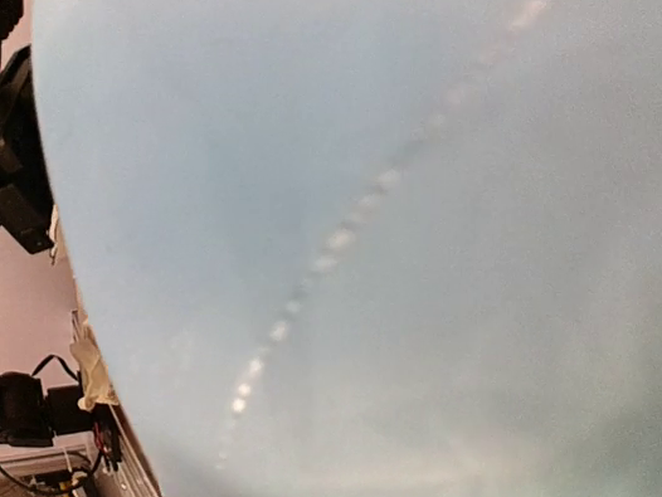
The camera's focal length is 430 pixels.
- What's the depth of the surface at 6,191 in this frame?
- approximately 14.1 cm
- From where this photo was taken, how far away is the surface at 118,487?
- approximately 43.2 cm
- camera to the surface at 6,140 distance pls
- approximately 12.9 cm
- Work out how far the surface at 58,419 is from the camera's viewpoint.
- approximately 41.8 cm
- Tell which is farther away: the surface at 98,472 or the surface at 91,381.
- the surface at 98,472
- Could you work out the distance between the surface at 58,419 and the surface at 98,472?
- approximately 22.3 cm
